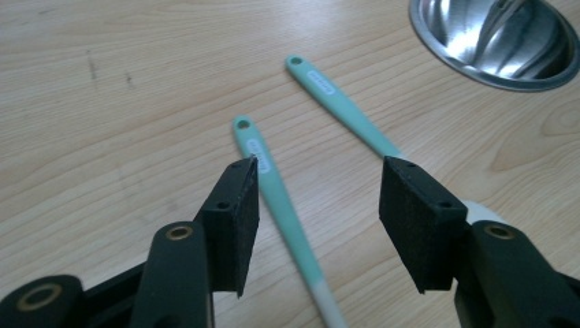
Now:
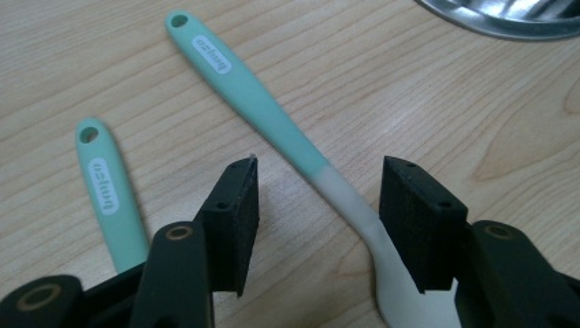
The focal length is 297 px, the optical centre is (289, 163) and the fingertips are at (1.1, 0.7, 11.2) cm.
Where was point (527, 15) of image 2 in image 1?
[513, 76]
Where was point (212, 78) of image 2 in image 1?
[321, 97]
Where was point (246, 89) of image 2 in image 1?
[345, 105]
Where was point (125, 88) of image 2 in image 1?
[259, 99]
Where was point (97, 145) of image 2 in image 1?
[249, 131]
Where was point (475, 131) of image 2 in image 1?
[488, 142]
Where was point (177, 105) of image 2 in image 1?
[295, 113]
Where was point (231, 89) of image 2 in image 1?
[334, 104]
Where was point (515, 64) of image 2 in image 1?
[508, 104]
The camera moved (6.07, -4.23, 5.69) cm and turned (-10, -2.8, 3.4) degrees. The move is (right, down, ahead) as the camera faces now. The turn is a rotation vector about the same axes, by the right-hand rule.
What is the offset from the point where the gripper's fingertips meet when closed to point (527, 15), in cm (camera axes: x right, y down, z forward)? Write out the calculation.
Match in image 1: (513, 76)
Lens distortion: small, but there's too little parallax to triangulate reliably
Depth ≈ 14.1 cm
Right of the camera = (x - centre x) * depth / focal length = (527 - 289) * 14.1 / 297 = 11.3 cm
Down from the camera = (y - centre y) * depth / focal length = (15 - 163) * 14.1 / 297 = -7.0 cm
Offset = (right, down, depth) - fingertips = (11.3, -7.0, 14.1) - (1.1, 0.7, 11.2) = (10.2, -7.7, 2.9) cm
Between the fingers? no
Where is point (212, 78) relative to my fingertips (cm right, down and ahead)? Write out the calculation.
Match in image 1: (321, 97)
Lens distortion: small
Corrected for the turn = (321, 97) rotated by (10, 2.8, -3.4) degrees = (332, 37)
Disparity in x = 332 - 212 = 120 px
Pixels from centre = 332 - 289 = 43 px
Depth = (focal length * move right - pixels from centre * move ahead) / disparity = (297 * 6.07 - 43 * 5.69) / 120 = (1802.79 - 244.67) / 120 = 1558.12 / 120 = 13.0 cm
Right of the camera = (x - centre x) * depth / focal length = (212 - 289) * 13.0 / 297 = -3.4 cm
Down from the camera = (y - centre y) * depth / focal length = (78 - 163) * 13.0 / 297 = -3.7 cm
Offset = (right, down, depth) - fingertips = (-3.4, -3.7, 13.0) - (1.1, 0.7, 11.2) = (-4.5, -4.4, 1.8) cm
Between the fingers? no
